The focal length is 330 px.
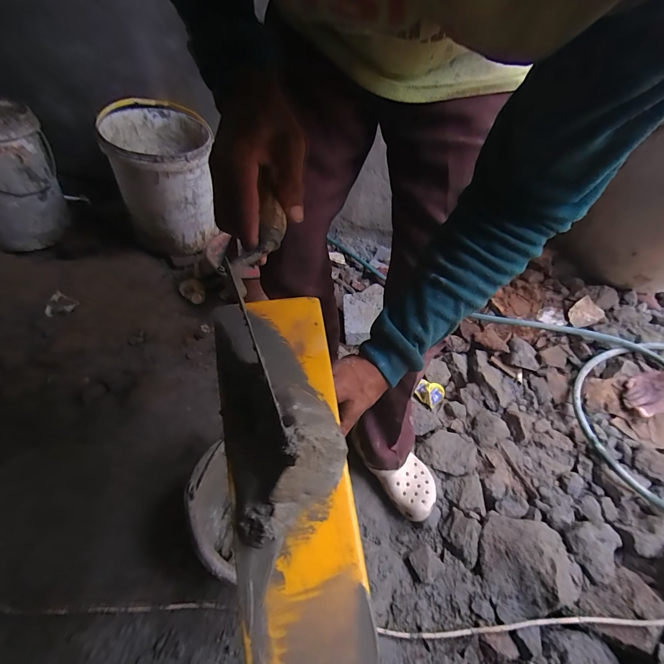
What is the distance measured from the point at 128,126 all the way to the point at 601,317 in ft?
5.158

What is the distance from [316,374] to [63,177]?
130.2 centimetres

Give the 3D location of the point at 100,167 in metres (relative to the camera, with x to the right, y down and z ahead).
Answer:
(-0.824, -0.587, 1.192)

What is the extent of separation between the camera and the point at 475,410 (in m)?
0.933

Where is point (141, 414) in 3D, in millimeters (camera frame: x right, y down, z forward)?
(-452, 195, 794)

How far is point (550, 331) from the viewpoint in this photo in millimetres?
1055

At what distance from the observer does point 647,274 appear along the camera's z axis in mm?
1009

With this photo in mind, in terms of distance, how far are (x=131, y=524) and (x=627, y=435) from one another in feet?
3.849

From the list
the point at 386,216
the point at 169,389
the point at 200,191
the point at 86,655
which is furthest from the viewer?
the point at 386,216

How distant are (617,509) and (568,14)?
93.7 cm

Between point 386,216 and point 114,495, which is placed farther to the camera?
point 386,216

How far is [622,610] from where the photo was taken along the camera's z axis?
609 millimetres

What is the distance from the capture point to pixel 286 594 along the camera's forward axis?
0.708 feet

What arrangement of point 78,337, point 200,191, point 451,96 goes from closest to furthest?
point 451,96, point 78,337, point 200,191

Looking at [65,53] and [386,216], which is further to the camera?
[386,216]

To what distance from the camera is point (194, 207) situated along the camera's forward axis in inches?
42.61

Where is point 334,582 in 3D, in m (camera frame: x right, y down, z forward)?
(0.002, 0.166, 0.221)

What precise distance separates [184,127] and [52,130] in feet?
1.254

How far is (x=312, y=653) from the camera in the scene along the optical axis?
0.199 meters

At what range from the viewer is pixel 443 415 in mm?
930

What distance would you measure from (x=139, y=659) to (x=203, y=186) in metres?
1.104

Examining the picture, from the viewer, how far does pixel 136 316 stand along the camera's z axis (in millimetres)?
1014

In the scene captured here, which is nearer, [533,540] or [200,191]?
[533,540]
